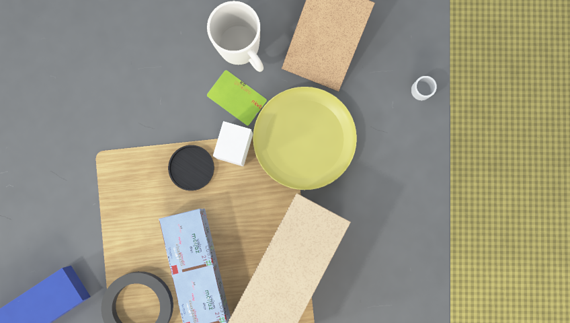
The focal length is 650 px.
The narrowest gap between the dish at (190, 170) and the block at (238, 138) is 7mm.
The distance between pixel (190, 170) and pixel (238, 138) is 112mm.
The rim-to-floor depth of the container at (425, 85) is 30mm.
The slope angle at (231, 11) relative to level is 87°.
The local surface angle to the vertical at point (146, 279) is 89°.
